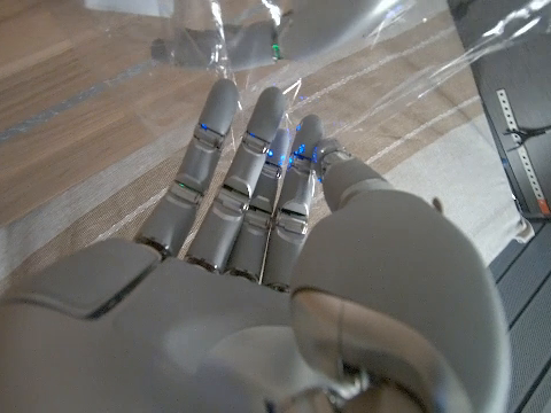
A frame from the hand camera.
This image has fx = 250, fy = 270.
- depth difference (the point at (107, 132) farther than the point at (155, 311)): 32.3 centimetres.
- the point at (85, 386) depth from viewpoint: 4.5 centimetres.
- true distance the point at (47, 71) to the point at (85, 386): 28.9 centimetres.
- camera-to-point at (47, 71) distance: 22.2 centimetres.
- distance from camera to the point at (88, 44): 22.8 centimetres.
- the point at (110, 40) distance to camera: 24.1 centimetres.
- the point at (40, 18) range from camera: 18.1 centimetres.
